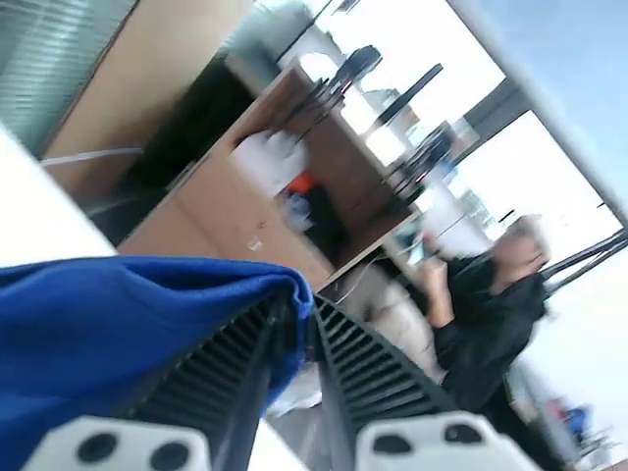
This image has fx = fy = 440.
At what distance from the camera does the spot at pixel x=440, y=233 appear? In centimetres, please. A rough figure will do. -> 257cm
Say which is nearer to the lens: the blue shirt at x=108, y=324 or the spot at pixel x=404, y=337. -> The blue shirt at x=108, y=324
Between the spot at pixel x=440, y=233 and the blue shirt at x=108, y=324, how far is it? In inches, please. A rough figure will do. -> 100in
